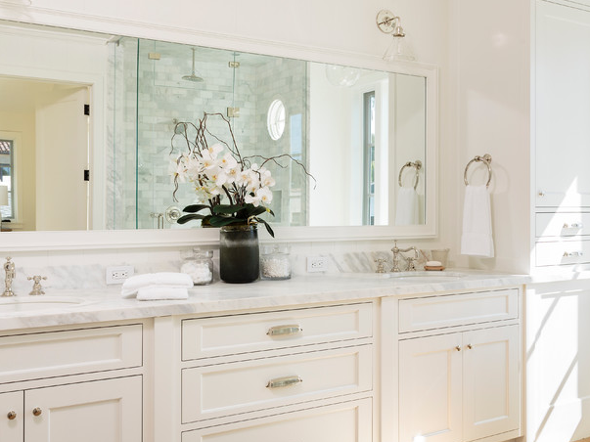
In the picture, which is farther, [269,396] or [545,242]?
[545,242]

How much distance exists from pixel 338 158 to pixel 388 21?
31.9 inches

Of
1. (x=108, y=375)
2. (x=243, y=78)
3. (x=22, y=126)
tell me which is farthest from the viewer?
(x=243, y=78)

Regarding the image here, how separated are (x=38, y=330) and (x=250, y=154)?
1330mm

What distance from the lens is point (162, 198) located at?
2.83 meters

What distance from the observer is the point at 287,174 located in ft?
10.3

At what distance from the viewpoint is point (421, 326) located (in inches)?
111

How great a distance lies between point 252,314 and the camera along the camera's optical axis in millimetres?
2420

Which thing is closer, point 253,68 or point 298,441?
point 298,441

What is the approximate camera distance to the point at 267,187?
2.98 metres

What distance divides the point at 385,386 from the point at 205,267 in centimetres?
93

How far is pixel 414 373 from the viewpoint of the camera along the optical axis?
2801mm

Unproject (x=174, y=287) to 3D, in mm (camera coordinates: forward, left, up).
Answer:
(2349, 435, -245)

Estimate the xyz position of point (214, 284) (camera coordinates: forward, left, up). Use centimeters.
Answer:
(281, 35, -28)

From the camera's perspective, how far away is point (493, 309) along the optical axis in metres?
3.04

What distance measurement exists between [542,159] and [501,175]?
0.22 m

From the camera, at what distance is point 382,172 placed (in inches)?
135

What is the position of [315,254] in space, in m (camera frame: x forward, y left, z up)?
(3.22, -0.11, -0.17)

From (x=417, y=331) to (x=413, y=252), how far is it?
0.74 m

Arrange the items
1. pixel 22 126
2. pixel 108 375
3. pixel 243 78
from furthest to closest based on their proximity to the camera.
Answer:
pixel 243 78 → pixel 22 126 → pixel 108 375

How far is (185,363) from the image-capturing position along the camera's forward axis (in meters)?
2.28

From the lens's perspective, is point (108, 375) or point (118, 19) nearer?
point (108, 375)

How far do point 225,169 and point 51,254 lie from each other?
2.56ft
